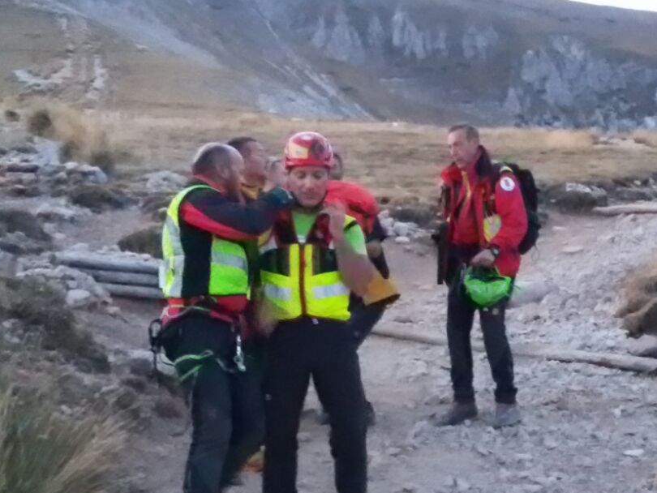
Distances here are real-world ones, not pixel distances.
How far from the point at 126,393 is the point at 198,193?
2530 mm

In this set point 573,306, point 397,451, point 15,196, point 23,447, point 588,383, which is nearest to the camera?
point 23,447

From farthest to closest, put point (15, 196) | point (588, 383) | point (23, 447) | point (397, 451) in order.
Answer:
point (15, 196), point (588, 383), point (397, 451), point (23, 447)

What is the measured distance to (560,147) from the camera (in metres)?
28.1

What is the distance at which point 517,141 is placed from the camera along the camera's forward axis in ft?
98.6

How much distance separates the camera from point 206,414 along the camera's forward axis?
220 inches

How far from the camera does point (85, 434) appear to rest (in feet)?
19.1

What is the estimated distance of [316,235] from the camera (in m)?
5.76

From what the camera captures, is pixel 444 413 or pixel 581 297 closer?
pixel 444 413

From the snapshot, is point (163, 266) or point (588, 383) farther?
point (588, 383)

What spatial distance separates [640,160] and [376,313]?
18.1 meters

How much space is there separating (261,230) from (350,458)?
1241mm

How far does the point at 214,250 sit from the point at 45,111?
18268mm

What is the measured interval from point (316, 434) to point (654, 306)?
13.6 ft

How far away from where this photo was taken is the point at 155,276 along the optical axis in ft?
35.9

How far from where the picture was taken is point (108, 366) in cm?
812

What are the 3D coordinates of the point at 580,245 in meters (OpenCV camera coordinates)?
(3.36, -0.02, 15.87)

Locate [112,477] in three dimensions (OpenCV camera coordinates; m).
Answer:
(-1.12, 1.20, 6.17)

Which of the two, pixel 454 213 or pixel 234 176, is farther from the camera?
pixel 454 213

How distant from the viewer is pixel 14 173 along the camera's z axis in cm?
1653

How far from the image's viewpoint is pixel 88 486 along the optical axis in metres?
5.67

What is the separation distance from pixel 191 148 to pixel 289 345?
58.0 feet

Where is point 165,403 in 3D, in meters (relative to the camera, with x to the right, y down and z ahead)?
(-1.08, 1.03, 7.84)
